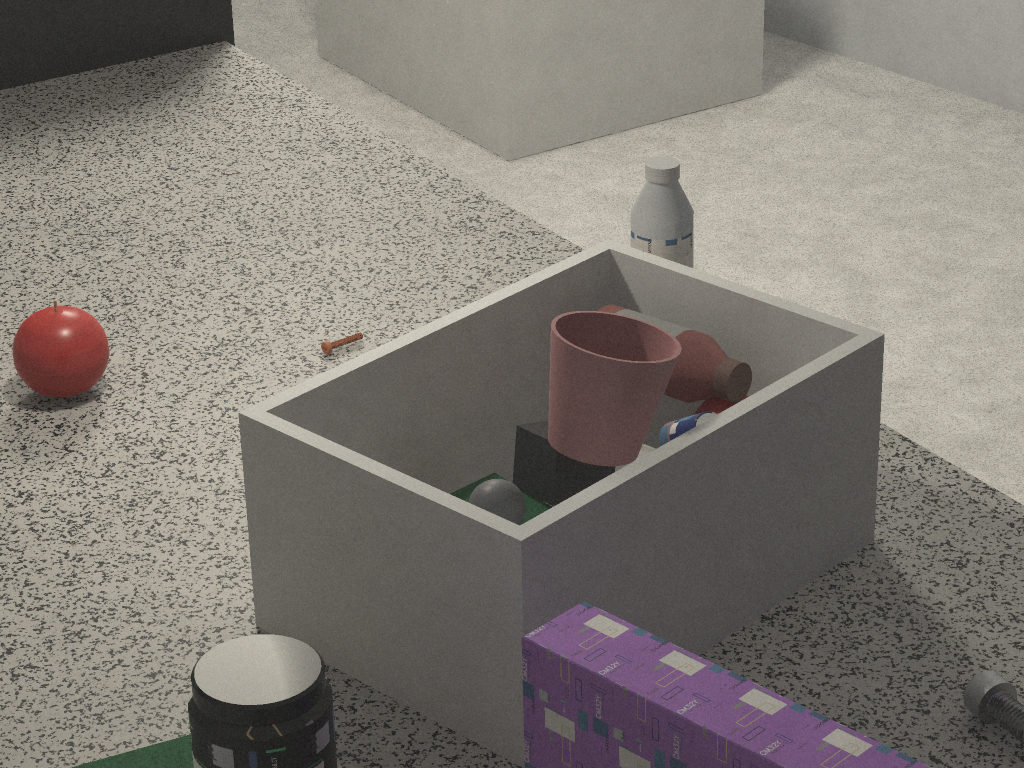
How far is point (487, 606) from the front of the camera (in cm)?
155.2

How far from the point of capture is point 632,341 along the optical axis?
1718 millimetres

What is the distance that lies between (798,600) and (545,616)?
277 millimetres

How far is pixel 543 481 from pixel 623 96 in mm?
2891

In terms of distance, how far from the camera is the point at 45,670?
1698 mm

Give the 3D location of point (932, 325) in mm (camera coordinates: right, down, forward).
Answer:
(650, -90, 3816)

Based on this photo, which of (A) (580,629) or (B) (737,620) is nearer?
(A) (580,629)

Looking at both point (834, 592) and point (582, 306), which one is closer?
point (834, 592)

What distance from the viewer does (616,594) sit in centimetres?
159.9

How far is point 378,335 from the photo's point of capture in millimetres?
2158

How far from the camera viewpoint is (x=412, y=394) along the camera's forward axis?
177.4 cm

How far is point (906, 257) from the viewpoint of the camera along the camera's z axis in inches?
159.30

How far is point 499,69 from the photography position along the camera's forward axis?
4394mm

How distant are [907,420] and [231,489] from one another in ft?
5.910

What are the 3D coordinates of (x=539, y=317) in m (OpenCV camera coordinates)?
(0.021, -0.050, 1.856)

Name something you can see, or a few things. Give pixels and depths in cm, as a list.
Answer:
- ball [500,499]: 167.5 cm
- jar [261,706]: 140.9 cm

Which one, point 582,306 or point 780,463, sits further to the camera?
point 582,306

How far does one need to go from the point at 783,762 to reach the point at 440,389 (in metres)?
0.576
